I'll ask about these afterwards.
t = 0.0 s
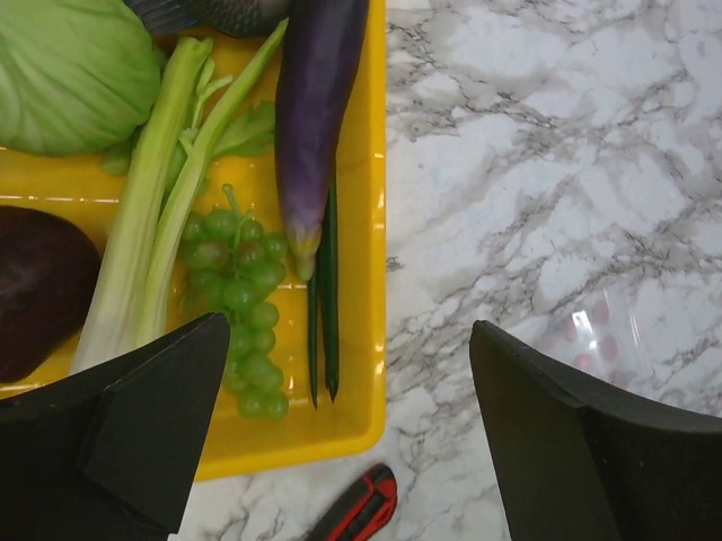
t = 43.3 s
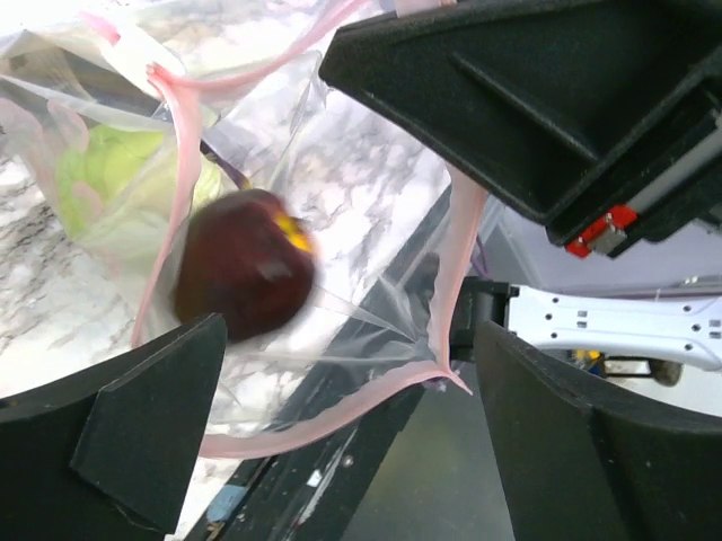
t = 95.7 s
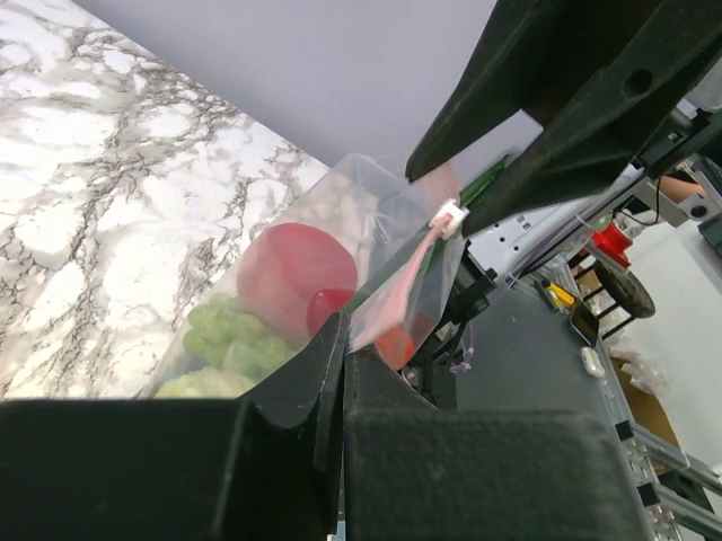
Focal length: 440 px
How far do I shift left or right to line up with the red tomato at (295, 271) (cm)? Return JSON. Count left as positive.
{"left_cm": 3.6}
